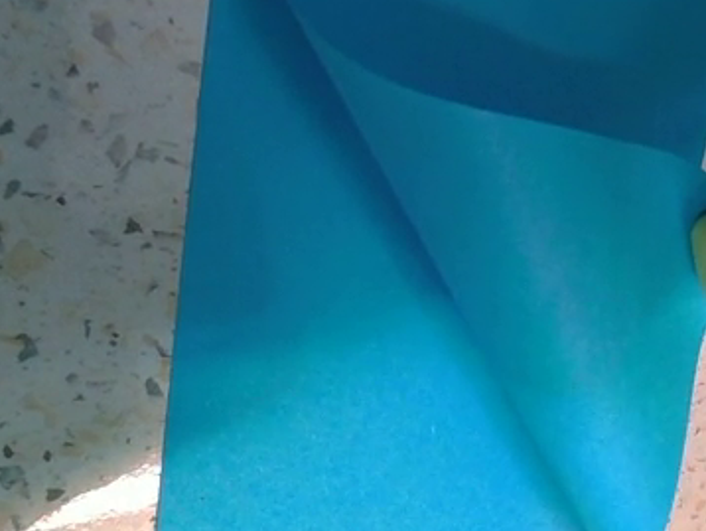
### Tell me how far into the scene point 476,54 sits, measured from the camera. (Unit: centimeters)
12.1

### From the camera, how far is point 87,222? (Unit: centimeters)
10.4

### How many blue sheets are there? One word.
One

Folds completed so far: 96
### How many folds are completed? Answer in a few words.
96 folds

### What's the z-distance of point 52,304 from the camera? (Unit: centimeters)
10.4

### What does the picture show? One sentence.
A blue sheet with one part folded over lies on a pale speckled surface.

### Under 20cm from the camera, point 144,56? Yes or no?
Yes

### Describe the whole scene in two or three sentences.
A bright blue sheet, partly folded over itself, covers most of the view. Beneath it is a pale speckled surface with grey and tan flecks, with a bright sunlit patch at the lower left. A small part of something greenish-yellow shows at the right edge.

